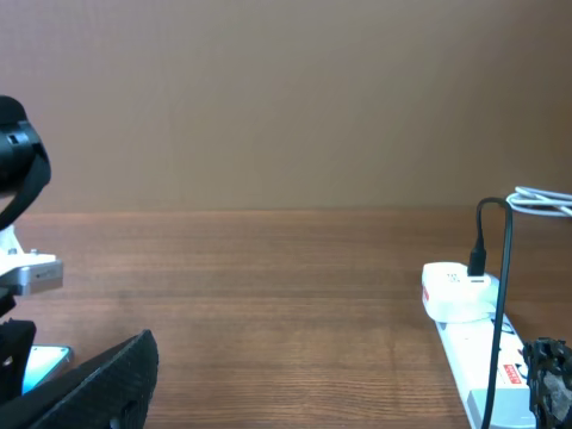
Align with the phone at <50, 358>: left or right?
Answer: For the phone at <50, 358>, it's left.
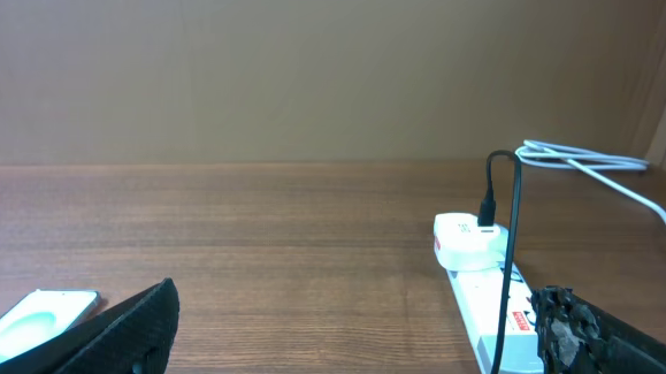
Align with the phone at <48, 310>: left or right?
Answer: For the phone at <48, 310>, it's left.
